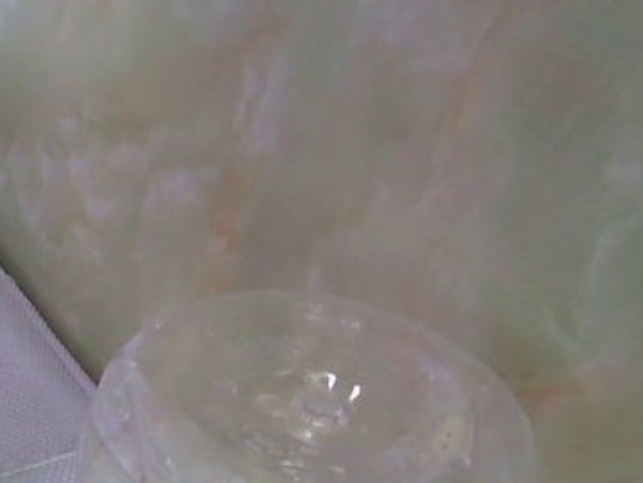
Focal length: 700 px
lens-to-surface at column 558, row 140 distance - 0.10 m
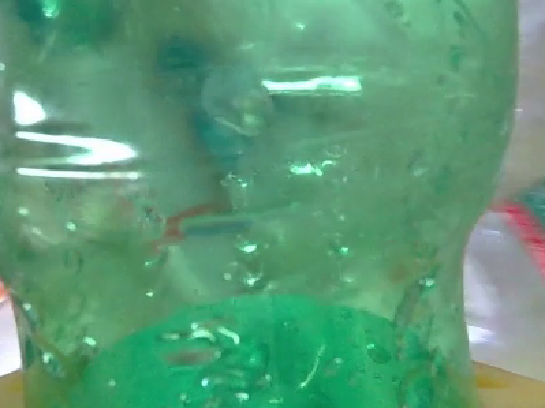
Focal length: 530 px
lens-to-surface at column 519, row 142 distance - 0.27 m
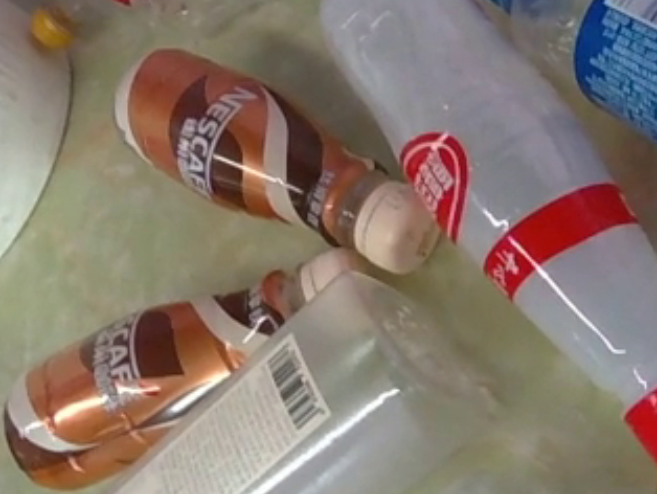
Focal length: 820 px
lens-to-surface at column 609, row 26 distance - 0.24 m
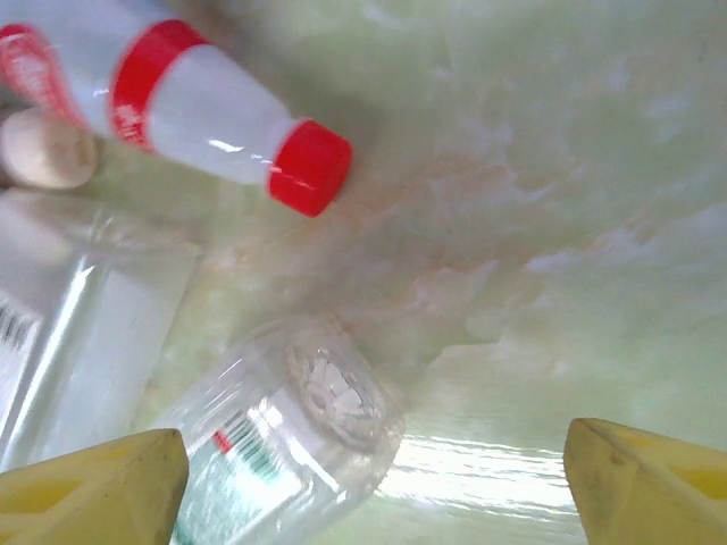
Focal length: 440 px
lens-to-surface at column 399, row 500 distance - 0.17 m
